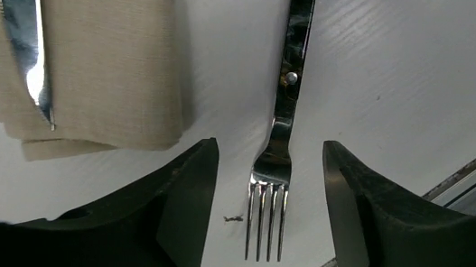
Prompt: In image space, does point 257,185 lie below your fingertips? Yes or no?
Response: yes

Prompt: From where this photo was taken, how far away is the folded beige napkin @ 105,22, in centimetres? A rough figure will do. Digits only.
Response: 15

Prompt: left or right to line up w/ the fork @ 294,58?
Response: right

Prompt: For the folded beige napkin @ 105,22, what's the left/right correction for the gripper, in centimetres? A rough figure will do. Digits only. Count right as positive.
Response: -7

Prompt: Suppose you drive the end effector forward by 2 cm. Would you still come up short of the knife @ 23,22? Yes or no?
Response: yes

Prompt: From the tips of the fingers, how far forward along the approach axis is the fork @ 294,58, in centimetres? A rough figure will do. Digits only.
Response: 5

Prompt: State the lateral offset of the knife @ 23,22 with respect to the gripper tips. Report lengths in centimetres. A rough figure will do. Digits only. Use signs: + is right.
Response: -11

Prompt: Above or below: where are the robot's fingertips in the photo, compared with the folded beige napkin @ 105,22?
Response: below

